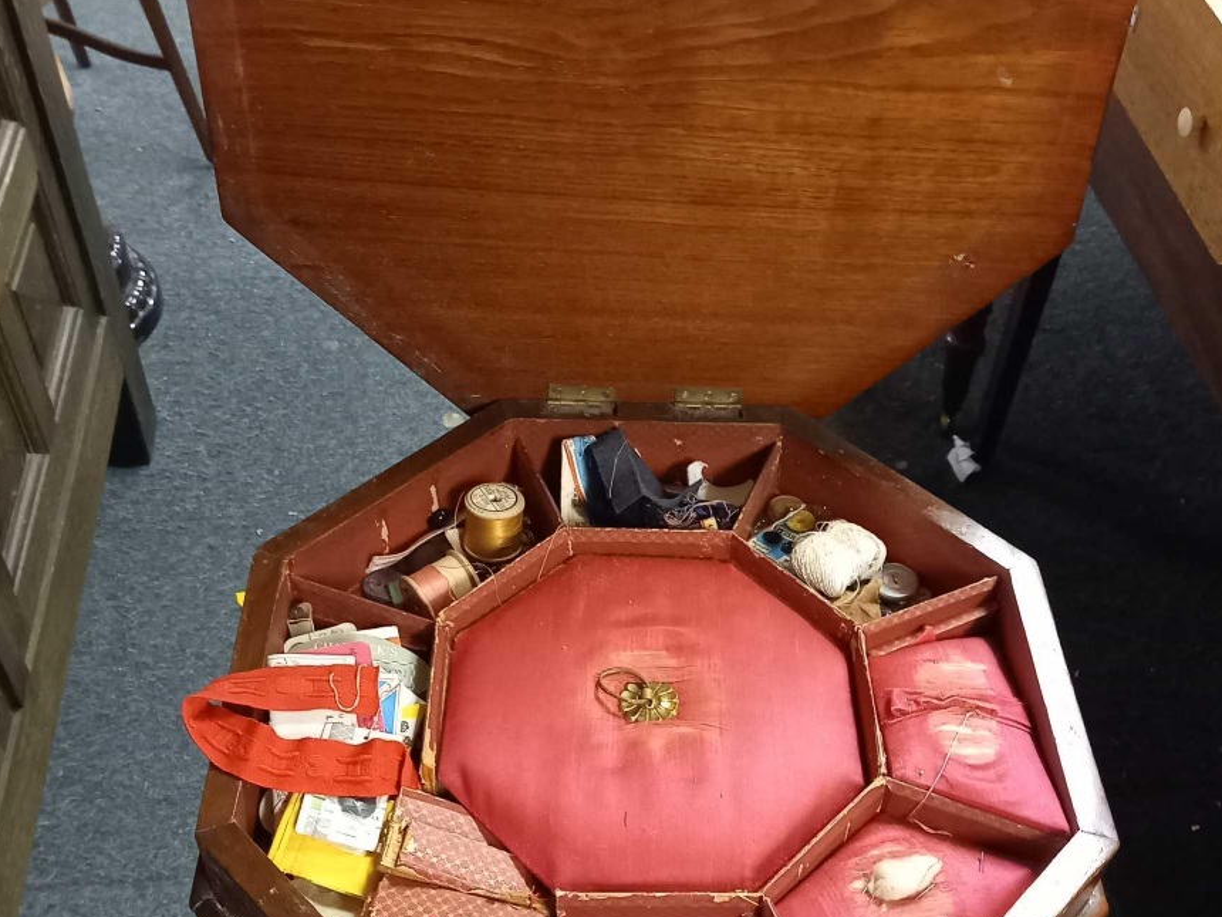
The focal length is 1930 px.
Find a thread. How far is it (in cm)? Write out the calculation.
Pixel: (837, 558)
Endpoints: (790, 567), (885, 548)
Size in the image = √((885 - 790)² + (567 - 548)²) = 97 px
Physical size ≈ 5.1 cm
Distance = focal length × physical size / size in the image = 1930 × 5.1 / 97 = 101.5 cm
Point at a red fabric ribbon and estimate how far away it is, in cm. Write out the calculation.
Pixel: (297, 757)
Endpoints: (184, 705), (411, 759)
Size in the image = √((411 - 184)² + (759 - 705)²) = 233 px
Physical size ≈ 11.1 cm
Distance = focal length × physical size / size in the image = 1930 × 11.1 / 233 = 91.9 cm
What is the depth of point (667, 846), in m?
0.910
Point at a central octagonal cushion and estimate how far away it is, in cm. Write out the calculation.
Pixel: (650, 772)
Endpoints: (445, 712), (858, 742)
Size in the image = √((858 - 445)² + (742 - 712)²) = 414 px
Physical size ≈ 20.4 cm
Distance = focal length × physical size / size in the image = 1930 × 20.4 / 414 = 95.1 cm
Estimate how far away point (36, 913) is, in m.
1.299
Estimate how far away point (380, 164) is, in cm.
95.8
